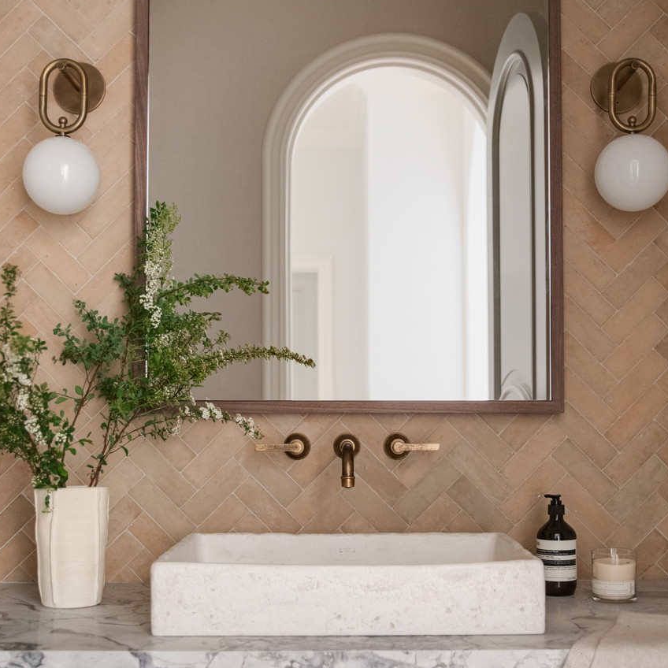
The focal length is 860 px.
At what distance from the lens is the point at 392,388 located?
180 centimetres

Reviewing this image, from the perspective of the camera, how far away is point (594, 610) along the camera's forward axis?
151 cm

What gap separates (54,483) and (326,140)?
88cm

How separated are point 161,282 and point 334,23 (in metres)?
0.67

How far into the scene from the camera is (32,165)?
174cm

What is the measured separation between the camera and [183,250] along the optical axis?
6.02 ft

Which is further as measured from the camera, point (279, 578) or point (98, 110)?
point (98, 110)

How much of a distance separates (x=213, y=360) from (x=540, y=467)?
722mm

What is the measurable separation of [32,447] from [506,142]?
1144mm

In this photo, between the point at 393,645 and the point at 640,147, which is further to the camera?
the point at 640,147

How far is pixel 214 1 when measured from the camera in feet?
6.14

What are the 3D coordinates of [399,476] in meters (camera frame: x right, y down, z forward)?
(0.14, 0.30, 1.80)

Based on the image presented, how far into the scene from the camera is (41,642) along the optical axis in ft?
4.38

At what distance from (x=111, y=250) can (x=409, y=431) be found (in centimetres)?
75

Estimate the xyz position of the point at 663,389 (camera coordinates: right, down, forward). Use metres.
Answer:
(0.70, 0.12, 1.81)

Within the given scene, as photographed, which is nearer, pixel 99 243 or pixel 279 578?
pixel 279 578

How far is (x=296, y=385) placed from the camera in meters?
1.80

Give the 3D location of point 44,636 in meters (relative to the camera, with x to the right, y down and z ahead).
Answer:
(-0.46, 0.48, 1.37)

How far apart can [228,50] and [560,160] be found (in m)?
0.75

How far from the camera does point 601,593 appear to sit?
158 cm

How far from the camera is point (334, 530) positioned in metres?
1.80
